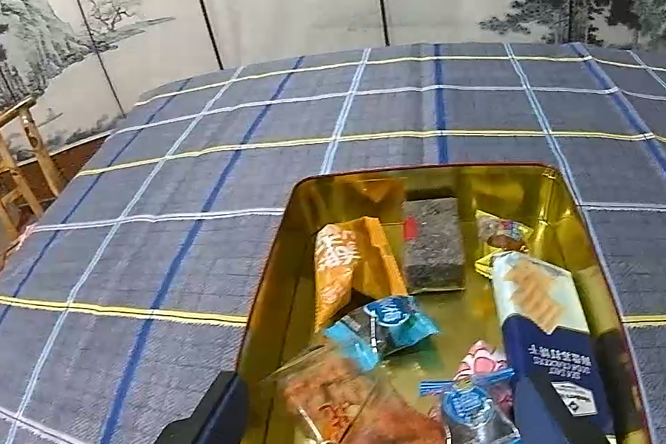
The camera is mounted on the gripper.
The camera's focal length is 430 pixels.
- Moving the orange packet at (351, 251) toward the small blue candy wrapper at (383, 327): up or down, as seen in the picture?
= down
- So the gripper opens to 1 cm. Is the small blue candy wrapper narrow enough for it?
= No.
